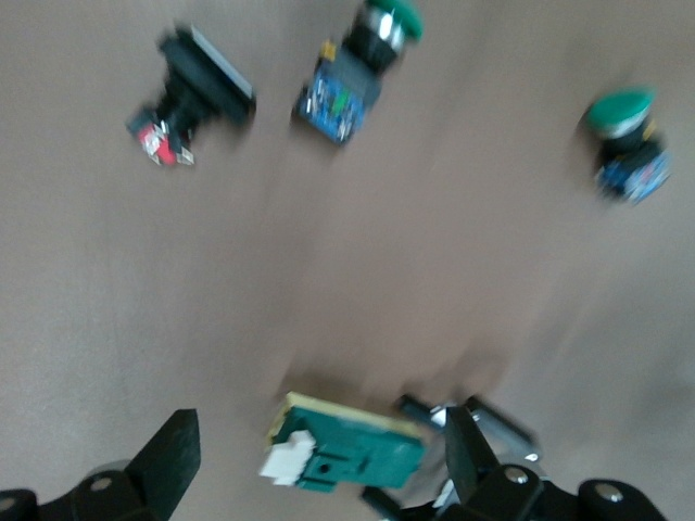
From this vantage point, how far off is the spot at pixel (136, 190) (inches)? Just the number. 9.3
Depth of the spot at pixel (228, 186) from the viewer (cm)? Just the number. 25.1
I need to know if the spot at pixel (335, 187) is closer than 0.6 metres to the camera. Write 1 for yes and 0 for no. 1
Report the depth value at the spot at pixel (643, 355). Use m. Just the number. 0.423
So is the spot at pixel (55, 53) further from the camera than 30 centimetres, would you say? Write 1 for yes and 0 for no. 0
